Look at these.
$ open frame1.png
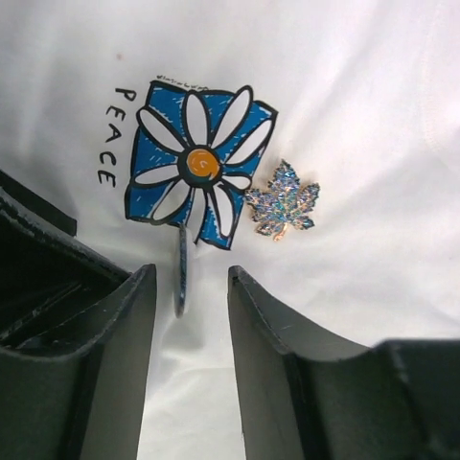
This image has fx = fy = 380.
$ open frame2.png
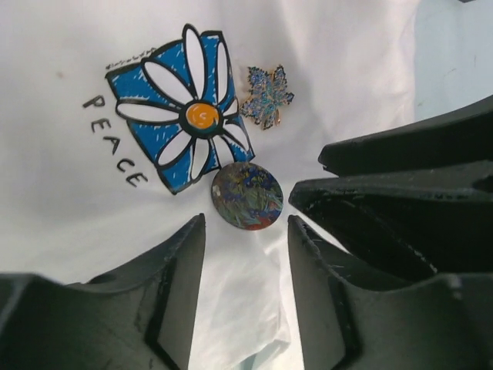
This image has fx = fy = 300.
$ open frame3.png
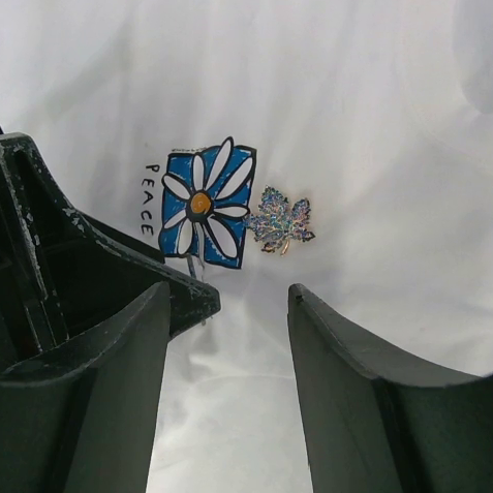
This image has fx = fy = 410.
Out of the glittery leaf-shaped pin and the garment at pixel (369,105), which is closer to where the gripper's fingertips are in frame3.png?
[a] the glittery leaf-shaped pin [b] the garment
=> a
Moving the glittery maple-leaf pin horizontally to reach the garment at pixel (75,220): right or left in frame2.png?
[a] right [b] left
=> b
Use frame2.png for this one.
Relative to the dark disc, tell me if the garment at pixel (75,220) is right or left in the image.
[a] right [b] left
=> b
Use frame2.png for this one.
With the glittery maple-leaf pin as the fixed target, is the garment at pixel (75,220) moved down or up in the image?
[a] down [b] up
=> b
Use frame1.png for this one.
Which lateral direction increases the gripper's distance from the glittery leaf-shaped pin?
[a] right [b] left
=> b
